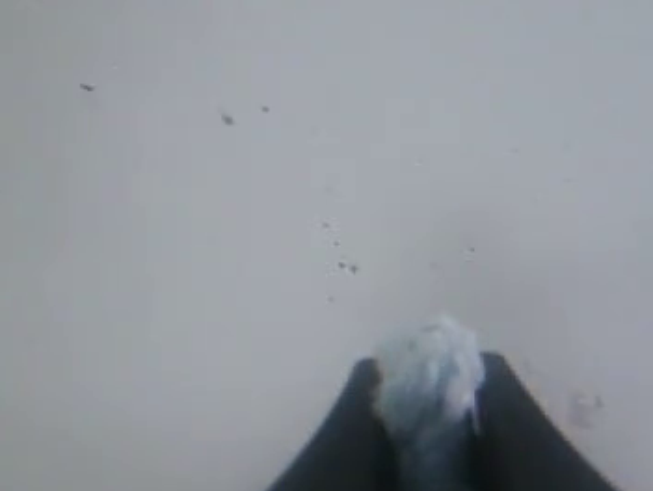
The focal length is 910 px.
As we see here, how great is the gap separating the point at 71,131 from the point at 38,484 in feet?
0.796

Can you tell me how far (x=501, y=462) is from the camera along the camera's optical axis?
0.086m

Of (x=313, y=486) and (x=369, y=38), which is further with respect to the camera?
(x=369, y=38)

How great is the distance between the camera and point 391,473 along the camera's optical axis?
0.085 meters

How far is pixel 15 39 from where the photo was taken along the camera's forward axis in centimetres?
63.1

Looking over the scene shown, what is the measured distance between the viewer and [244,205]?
631mm

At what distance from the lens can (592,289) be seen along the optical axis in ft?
2.073

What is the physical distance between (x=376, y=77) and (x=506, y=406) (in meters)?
0.523

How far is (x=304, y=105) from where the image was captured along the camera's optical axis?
61.8 cm

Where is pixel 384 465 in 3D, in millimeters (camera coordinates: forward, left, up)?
(86, -5, -21)

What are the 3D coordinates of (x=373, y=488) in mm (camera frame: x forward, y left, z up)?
(82, -4, -22)

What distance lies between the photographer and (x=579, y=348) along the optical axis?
2.113 ft

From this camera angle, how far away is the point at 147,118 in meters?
0.629

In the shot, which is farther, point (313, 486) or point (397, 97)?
point (397, 97)

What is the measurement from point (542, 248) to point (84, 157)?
1.038ft

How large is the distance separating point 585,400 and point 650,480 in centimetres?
9.1

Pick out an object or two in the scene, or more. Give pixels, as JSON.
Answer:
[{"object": "towel", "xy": [430, 363]}]
